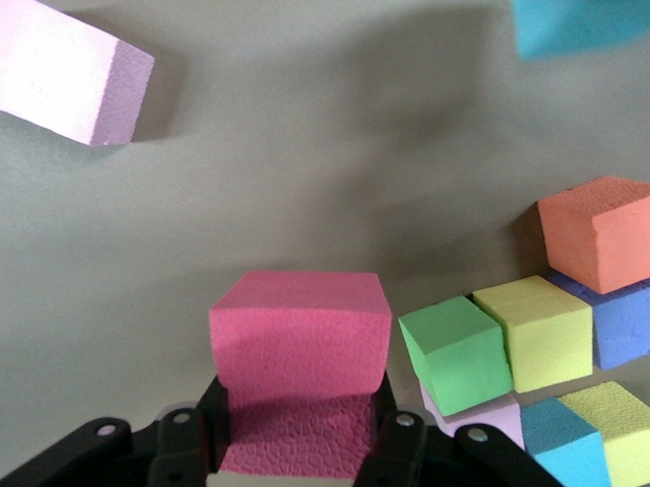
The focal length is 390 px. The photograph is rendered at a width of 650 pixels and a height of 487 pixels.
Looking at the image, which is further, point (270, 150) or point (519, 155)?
point (519, 155)

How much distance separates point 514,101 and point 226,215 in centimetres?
23.2

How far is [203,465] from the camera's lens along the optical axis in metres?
0.089

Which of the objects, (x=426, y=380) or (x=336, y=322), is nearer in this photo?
(x=336, y=322)

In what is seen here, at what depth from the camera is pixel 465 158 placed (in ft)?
0.993

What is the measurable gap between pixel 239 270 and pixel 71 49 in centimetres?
17.3

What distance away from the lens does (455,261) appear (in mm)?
327

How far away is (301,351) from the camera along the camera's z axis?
0.427 feet

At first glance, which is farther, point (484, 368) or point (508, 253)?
point (508, 253)

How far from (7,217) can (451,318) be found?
1.107 feet

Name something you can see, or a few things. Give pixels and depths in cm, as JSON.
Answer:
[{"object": "red block", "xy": [301, 340], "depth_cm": 12.9}]

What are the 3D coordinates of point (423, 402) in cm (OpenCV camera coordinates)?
(8.9, 14.4, 36.6)

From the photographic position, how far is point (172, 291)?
12.14 inches

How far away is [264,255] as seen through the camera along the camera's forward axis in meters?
0.308

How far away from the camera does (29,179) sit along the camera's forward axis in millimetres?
274

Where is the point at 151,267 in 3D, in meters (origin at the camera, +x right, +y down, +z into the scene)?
(-0.135, 0.015, 0.301)

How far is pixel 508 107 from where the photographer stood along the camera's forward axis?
0.966 feet

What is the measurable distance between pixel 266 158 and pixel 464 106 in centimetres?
15.2
